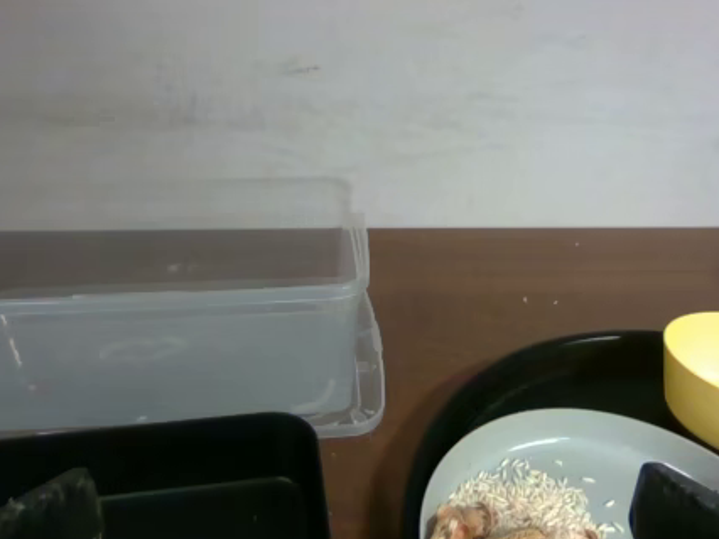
With the gripper as reference, the tub at (98, 318) sits to the left.
Looking down the gripper's axis, the fingertips are behind the tub at (98, 318) by 18 cm.
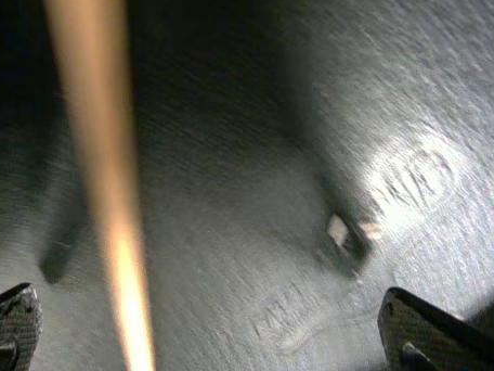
With the gripper as reference, the chopstick at (105, 197) sits to the left.
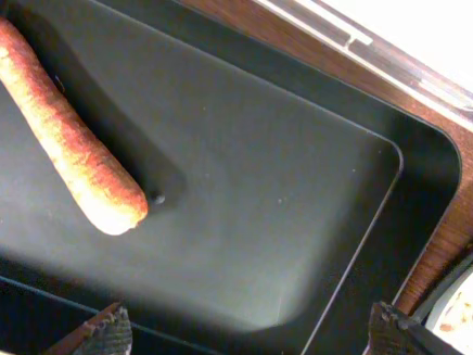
With the gripper as reference, the shallow black tray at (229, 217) sits to the left.
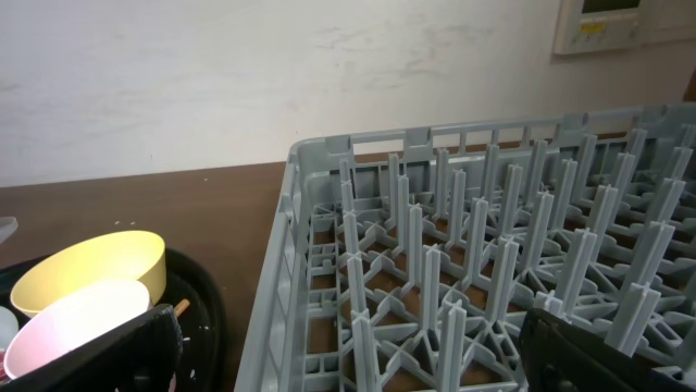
With the gripper as reference, the pink cup at (75, 316) sits to the left.
